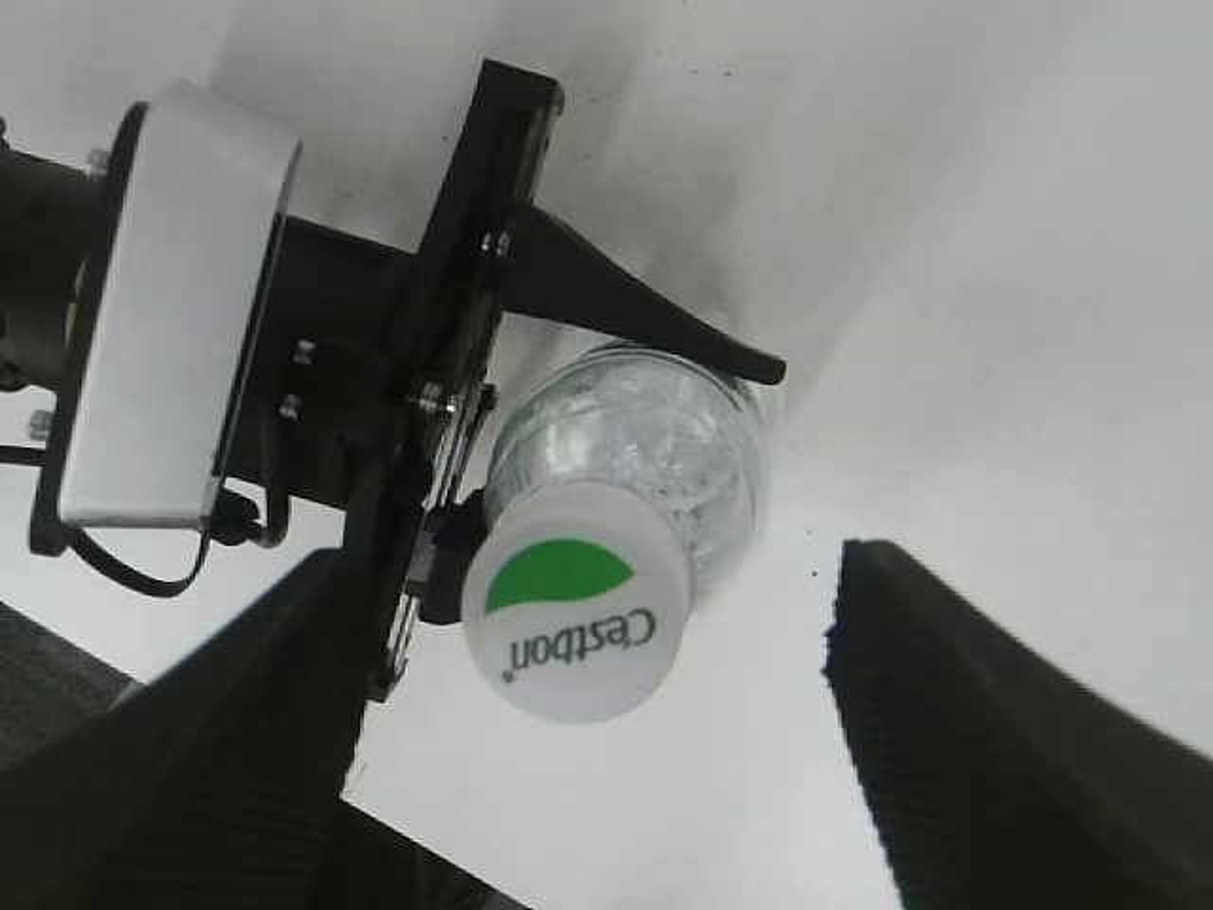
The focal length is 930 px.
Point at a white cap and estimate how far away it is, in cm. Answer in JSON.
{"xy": [579, 577], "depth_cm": 13.0}
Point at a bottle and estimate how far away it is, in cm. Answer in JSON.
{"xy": [626, 493], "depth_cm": 14.4}
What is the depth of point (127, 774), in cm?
7.2
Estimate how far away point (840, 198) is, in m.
0.299
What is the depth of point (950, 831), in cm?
8.8
